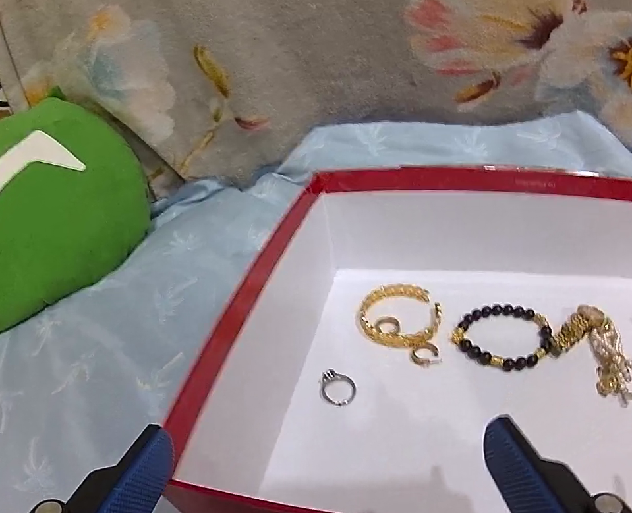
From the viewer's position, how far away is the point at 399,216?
0.309 metres

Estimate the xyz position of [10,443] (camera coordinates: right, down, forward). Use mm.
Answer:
(-241, 135, 224)

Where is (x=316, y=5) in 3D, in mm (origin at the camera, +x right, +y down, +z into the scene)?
(-1, -258, 358)

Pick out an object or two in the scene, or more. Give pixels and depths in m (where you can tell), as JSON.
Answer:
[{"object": "black bead bracelet", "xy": [500, 336]}, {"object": "silver ring", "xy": [339, 388]}, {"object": "red box", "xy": [233, 342], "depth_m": 0.179}, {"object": "gold bracelet", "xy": [399, 313]}, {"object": "green round cushion", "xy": [16, 224], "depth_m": 0.361}]

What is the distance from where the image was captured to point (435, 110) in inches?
16.62

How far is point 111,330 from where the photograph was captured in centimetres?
31.7

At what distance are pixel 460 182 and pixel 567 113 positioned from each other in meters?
0.214

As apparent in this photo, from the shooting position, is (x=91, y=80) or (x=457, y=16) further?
(x=91, y=80)

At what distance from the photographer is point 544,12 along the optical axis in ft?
1.010

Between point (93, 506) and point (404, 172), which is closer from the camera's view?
point (93, 506)

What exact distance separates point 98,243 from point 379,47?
1.217ft

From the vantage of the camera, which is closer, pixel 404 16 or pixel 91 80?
pixel 404 16

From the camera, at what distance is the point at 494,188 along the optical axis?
271 mm

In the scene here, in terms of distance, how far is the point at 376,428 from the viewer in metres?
0.209

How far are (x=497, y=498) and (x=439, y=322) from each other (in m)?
0.132

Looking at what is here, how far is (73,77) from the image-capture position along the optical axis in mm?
435

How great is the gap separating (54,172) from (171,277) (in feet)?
0.697

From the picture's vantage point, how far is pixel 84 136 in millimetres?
437
